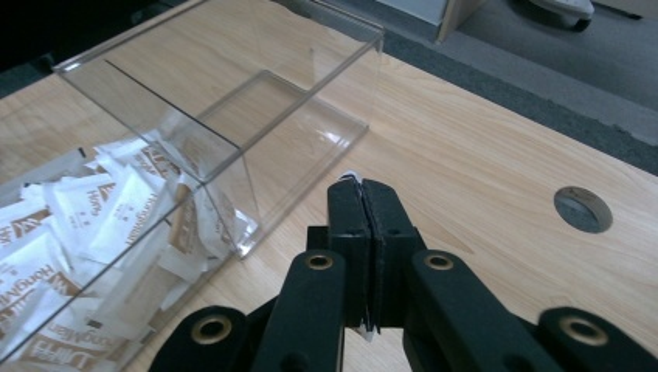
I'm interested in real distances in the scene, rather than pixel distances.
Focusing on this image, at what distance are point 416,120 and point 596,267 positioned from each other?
207 mm

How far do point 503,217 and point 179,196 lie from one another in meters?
0.267

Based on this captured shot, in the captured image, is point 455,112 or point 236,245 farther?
point 455,112

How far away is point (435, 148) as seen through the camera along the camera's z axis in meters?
0.342

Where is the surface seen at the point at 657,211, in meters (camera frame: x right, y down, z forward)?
(0.300, 0.022, 0.305)

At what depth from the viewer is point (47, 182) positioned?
9.91 inches

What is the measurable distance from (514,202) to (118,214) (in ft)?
1.055

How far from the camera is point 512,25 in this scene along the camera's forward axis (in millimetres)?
1565

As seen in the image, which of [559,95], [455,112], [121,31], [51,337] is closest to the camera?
[51,337]

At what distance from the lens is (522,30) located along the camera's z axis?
5.067 feet

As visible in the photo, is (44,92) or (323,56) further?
(44,92)

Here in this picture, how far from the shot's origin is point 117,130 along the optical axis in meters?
0.279

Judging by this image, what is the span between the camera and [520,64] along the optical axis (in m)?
1.401

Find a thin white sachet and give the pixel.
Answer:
[351, 175]

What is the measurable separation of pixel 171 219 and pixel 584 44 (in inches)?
74.75

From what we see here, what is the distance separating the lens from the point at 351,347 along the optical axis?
0.775 feet

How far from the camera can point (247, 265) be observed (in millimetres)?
269

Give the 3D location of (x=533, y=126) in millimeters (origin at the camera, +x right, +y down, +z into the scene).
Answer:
(224, -66, 364)
